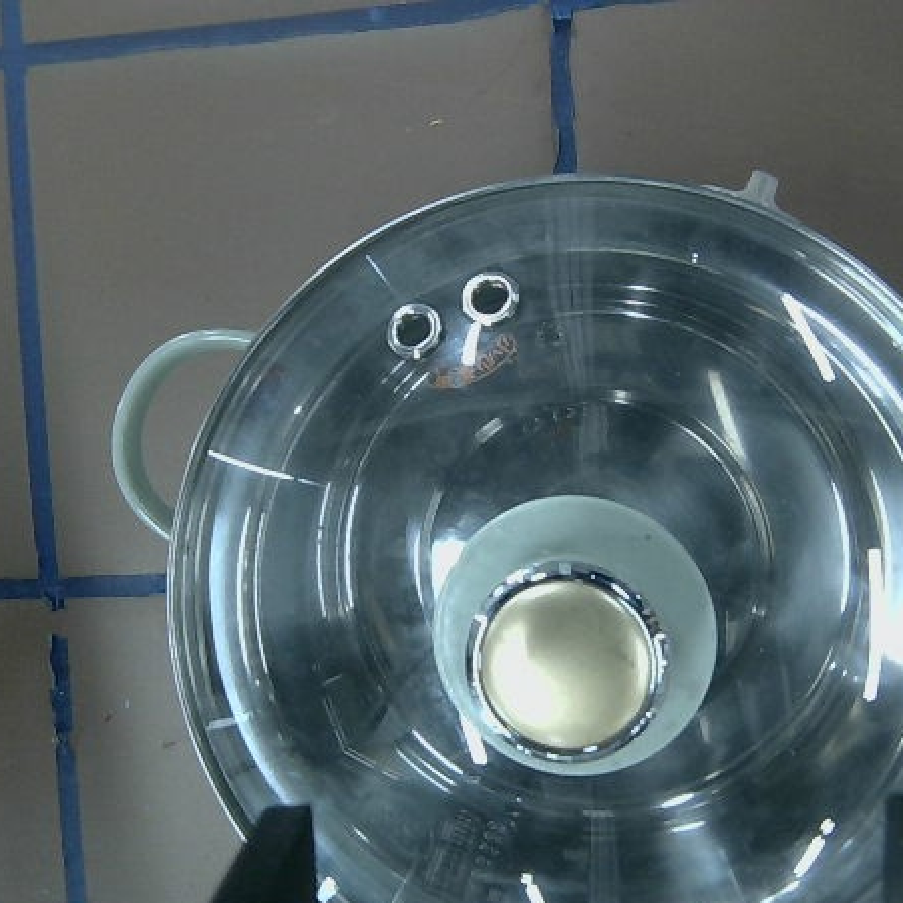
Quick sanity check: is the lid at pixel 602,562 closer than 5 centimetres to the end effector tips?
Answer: No
